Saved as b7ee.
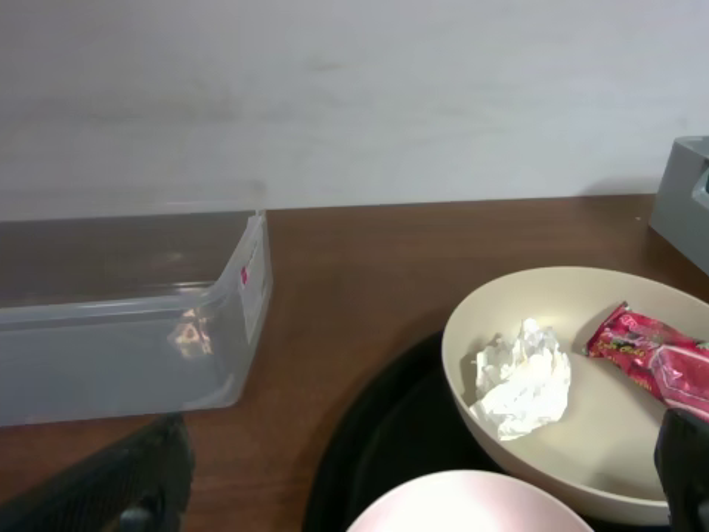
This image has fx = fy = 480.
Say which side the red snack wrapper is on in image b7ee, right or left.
right
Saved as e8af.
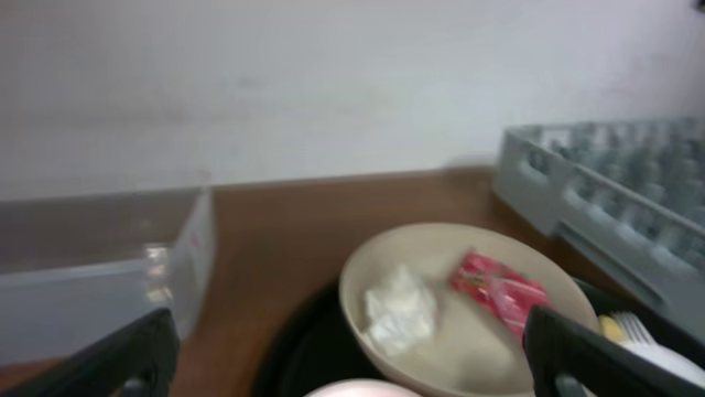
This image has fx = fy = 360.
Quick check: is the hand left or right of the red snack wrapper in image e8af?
left
